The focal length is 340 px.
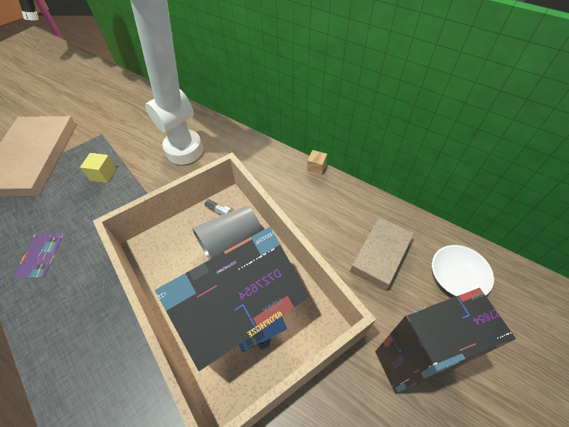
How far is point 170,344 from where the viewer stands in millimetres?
507

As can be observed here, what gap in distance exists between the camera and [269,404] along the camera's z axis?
408 millimetres

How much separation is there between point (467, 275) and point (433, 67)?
391mm

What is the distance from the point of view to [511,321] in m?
0.522

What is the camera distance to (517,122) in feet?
2.078

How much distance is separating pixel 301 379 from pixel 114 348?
0.943 ft

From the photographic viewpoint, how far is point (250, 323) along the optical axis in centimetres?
42.3

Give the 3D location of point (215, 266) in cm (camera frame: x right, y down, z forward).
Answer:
(-8.6, 6.6, 42.4)

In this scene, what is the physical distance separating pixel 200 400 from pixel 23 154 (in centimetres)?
62.2

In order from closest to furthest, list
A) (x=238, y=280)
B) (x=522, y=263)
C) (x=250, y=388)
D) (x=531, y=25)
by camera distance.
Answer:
(x=238, y=280) < (x=250, y=388) < (x=531, y=25) < (x=522, y=263)

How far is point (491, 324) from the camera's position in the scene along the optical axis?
357 millimetres

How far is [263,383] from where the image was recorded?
1.559 feet

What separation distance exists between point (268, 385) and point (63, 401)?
283 millimetres

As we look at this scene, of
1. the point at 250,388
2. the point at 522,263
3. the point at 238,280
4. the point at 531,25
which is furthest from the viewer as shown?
the point at 522,263

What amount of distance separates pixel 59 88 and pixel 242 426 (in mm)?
919

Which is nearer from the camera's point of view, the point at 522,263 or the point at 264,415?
the point at 264,415

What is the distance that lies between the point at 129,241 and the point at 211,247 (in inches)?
7.37

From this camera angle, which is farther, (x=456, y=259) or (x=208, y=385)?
(x=456, y=259)

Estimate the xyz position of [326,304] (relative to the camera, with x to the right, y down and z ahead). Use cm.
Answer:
(6.7, 14.4, 53.7)

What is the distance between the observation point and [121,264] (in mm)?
504

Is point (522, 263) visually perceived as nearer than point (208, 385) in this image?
No

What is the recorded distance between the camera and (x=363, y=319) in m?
0.451

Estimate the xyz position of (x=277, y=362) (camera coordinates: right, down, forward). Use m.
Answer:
(-0.011, 0.215, 0.490)
